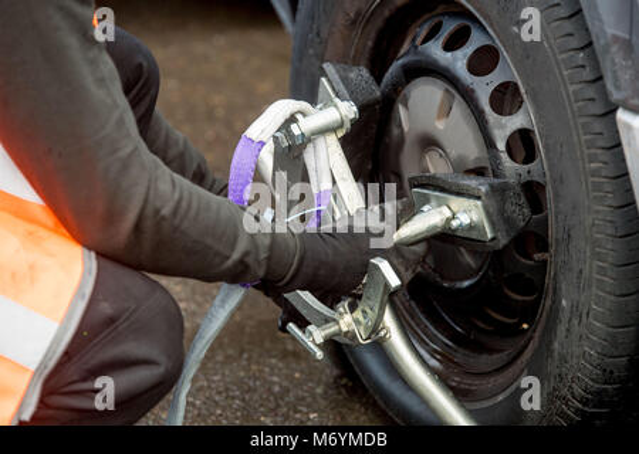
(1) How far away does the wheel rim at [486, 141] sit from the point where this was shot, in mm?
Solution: 1381 mm
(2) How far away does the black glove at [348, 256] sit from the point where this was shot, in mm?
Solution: 1329 mm
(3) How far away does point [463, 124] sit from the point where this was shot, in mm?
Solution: 1403 mm
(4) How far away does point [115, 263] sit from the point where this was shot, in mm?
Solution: 1252 mm
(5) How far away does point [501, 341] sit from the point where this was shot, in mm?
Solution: 1443 mm
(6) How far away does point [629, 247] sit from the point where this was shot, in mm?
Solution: 1227 mm
